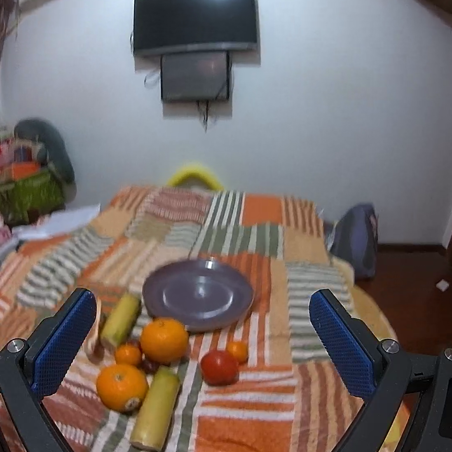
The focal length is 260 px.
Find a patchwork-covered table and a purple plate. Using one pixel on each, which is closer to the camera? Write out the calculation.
Patchwork-covered table: pixel (263, 365), depth ≈ 31.0 cm
Purple plate: pixel (197, 293), depth ≈ 44.5 cm
Compare the depths: 31.0 < 44.5
Answer: patchwork-covered table
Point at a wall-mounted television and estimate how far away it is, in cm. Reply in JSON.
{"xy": [195, 19], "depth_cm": 111.4}
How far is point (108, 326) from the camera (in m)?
0.336
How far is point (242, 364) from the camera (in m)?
0.317
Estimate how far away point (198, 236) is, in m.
0.660
